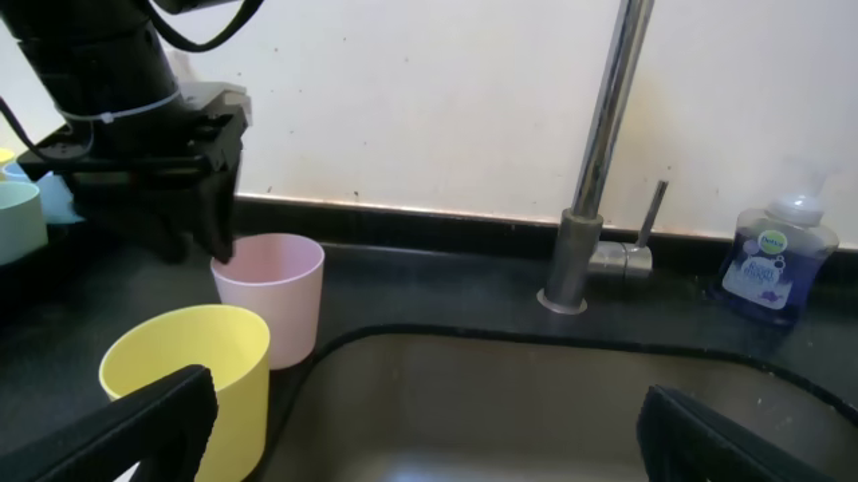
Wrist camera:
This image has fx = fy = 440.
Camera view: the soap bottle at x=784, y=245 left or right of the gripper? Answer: right
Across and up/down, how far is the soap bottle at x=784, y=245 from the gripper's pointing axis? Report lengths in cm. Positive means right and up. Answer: [32.3, -11.6]
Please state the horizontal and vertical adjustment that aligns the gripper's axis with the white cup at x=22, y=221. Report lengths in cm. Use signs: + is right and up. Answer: [-34.4, -8.1]
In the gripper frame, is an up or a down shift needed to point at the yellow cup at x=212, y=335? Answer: down
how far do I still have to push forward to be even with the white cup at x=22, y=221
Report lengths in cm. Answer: 25.1
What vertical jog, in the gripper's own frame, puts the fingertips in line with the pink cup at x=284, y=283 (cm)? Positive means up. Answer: -8.3
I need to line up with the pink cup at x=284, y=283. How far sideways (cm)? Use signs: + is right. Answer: -9.6
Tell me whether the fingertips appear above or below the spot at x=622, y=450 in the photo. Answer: Above
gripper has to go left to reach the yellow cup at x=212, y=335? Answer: Yes
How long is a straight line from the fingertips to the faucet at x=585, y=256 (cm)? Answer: 33.6
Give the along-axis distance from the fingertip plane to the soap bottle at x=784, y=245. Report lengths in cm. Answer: 28.5
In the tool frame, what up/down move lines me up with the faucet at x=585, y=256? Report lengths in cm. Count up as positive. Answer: -12.6
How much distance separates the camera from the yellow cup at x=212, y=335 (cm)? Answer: 26.0
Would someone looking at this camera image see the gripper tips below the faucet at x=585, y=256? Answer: Yes
